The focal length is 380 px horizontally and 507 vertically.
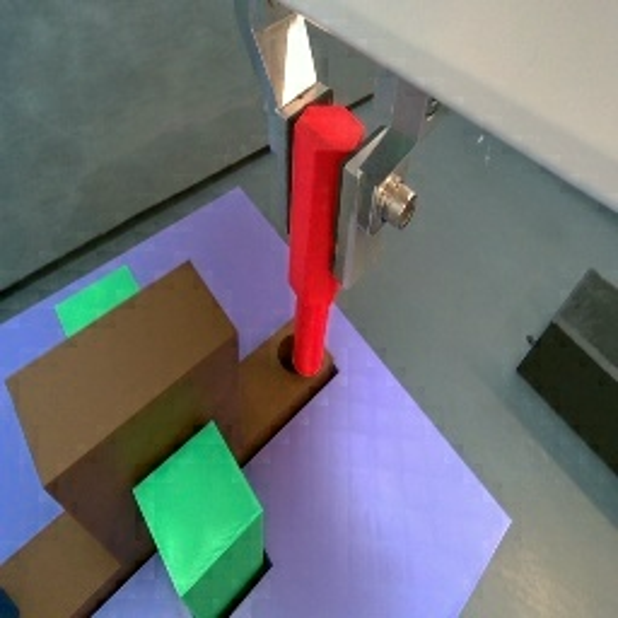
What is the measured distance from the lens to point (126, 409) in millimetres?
107

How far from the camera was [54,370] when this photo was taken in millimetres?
110

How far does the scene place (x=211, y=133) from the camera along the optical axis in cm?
35.4

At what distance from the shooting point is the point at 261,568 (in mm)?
170

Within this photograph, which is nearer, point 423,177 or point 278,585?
point 278,585

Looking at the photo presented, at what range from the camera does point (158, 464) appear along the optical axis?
0.425 feet

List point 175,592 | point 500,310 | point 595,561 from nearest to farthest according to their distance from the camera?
point 175,592 < point 595,561 < point 500,310

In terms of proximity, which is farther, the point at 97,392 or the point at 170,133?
the point at 170,133

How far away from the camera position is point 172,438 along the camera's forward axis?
5.01 inches

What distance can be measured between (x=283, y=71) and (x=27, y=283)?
0.263 meters

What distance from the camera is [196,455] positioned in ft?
0.415

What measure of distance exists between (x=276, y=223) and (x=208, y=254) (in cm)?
11.1

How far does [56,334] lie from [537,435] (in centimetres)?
31.4

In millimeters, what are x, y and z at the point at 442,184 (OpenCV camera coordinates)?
(149, -101, 398)

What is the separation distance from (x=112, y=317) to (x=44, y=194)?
0.738 ft

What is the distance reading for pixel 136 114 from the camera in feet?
1.041

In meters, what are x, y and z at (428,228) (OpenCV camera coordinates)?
(0.122, -0.060, 0.363)

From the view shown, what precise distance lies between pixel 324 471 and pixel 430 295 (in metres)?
0.181

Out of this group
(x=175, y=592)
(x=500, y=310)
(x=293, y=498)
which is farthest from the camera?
(x=500, y=310)

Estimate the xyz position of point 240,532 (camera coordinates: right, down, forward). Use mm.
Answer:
(-19, 51, 117)

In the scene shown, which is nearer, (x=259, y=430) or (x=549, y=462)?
(x=259, y=430)

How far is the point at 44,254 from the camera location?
0.944ft

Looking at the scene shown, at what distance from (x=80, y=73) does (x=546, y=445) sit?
0.406 meters
